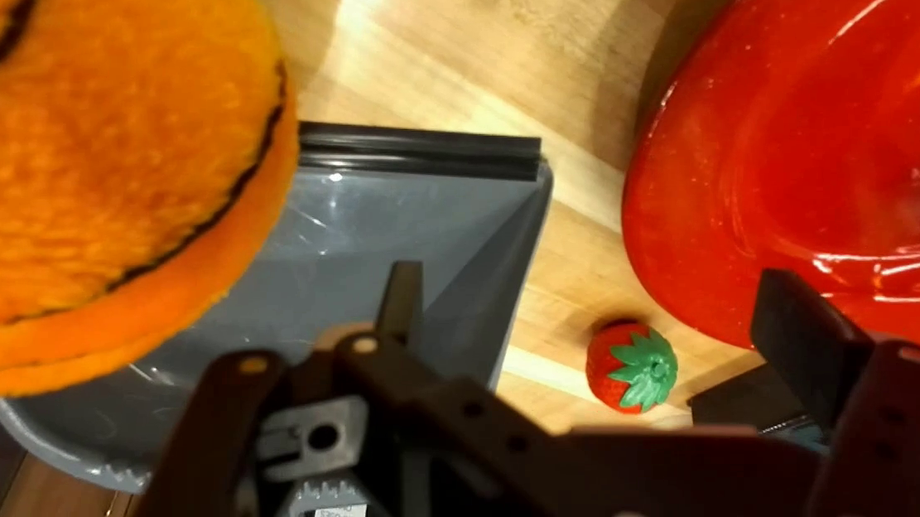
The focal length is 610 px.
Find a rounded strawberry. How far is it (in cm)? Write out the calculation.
Pixel: (630, 369)
Edges: (588, 345), (673, 388)
Size in pixels = √((673 − 588)² + (388 − 345)²) = 95 px
Real size ≈ 4.4 cm
Distance = focal length × real size ÷ size in pixels = 610 × 4.4 ÷ 95 = 28.3 cm
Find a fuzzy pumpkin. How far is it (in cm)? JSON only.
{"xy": [115, 137], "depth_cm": 10.9}
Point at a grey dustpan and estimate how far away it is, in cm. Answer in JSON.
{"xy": [363, 239], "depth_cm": 24.7}
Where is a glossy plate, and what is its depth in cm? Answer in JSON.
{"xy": [785, 144], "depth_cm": 20.6}
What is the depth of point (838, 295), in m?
0.257
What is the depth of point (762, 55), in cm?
16.8
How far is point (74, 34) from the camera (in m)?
0.104
